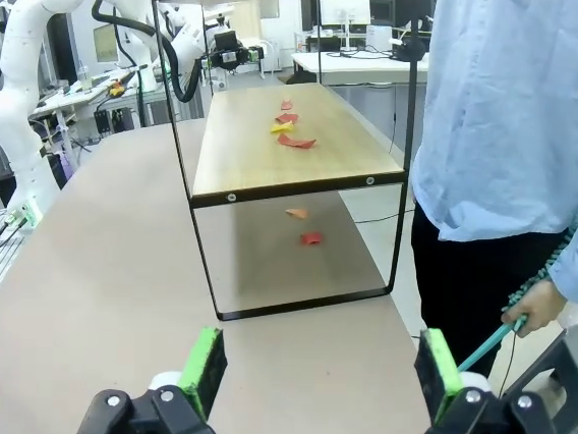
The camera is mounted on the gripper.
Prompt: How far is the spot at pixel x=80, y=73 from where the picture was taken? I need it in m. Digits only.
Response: 2.353

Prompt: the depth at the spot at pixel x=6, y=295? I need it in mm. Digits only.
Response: 447

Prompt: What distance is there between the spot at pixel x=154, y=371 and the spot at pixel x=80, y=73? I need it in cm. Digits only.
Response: 277.7

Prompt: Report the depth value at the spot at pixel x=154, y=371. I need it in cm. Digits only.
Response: 34.7

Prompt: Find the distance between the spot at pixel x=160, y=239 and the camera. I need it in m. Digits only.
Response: 0.550

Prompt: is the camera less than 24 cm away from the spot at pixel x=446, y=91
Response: No

